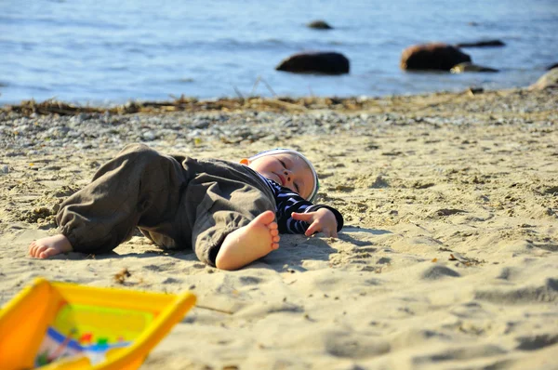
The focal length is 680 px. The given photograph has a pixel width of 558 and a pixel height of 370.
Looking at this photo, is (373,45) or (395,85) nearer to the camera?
(395,85)

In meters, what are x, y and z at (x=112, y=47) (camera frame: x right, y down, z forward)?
(-4.19, -3.44, 16.98)

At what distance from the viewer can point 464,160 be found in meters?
5.65

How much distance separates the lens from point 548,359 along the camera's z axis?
205 centimetres

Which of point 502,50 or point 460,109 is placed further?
point 502,50

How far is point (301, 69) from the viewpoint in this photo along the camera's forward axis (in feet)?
49.8

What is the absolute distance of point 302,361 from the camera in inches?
81.0

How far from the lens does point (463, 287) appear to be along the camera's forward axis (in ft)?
8.66

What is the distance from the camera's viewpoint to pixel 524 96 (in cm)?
1017

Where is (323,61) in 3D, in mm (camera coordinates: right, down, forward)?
(990, -2761, 15180)

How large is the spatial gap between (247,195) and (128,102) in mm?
6554

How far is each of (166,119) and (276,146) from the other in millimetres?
1876

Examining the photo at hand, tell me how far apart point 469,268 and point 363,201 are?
165 centimetres

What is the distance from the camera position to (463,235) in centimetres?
349

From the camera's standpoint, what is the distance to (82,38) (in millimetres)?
18266

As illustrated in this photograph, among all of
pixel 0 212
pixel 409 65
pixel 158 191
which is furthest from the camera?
pixel 409 65

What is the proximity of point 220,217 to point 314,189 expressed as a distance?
1.03 m

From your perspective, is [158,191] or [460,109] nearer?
[158,191]

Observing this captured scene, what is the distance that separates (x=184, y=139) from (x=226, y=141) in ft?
1.40

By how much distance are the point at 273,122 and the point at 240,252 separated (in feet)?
16.3

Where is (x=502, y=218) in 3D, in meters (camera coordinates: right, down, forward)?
(1.29, 0.19, 3.92)

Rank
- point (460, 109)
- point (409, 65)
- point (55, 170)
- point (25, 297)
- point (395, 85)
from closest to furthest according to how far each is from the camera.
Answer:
point (25, 297), point (55, 170), point (460, 109), point (395, 85), point (409, 65)

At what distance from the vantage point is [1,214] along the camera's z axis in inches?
157
